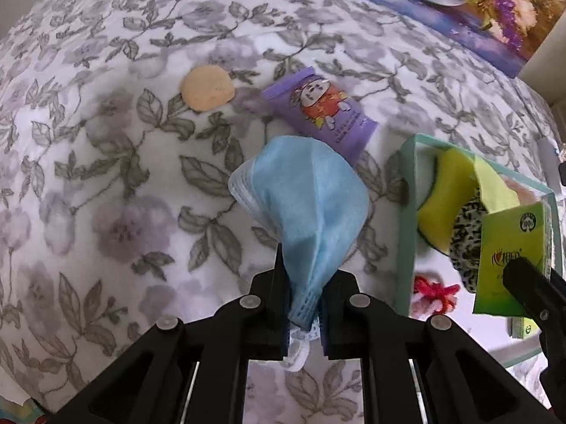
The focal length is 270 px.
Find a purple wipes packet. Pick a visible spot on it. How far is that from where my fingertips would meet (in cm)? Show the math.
Where the fingertips would meet: pixel (299, 251), depth ~ 13.1 cm
Purple wipes packet: pixel (322, 111), depth ~ 22.4 cm
Forward = object depth - fingertip depth = 22.4 - 13.1 = 9.3 cm
Right of the fingertips ~ 2.0 cm
Down from the fingertips ~ -9.7 cm
Straight-line distance = sqrt(forward**2 + right**2 + down**2) = sqrt(9.3**2 + 2.0**2 + (-9.7)**2) = 13.6 cm
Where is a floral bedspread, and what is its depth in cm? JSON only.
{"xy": [84, 127], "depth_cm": 19.7}
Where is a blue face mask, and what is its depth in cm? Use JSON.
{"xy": [300, 197], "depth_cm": 9.4}
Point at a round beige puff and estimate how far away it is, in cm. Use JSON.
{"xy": [208, 88], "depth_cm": 22.6}
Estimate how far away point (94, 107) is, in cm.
20.6
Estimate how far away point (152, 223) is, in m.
0.19
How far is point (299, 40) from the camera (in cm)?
27.6
